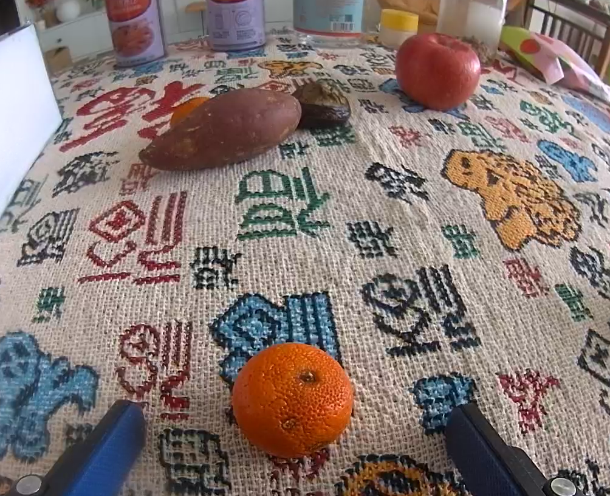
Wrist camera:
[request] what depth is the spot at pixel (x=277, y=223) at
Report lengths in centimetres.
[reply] About 16.9cm.
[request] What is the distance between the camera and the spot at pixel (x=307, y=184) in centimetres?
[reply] About 19.0cm.
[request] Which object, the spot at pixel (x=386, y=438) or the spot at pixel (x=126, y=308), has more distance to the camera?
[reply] The spot at pixel (x=126, y=308).
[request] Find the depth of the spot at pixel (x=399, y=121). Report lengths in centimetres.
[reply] About 24.8cm.
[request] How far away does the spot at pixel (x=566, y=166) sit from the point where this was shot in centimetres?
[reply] About 23.0cm.
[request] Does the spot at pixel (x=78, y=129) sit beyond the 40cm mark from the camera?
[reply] No.
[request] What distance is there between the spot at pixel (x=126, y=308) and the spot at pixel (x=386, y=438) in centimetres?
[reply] About 10.7cm.
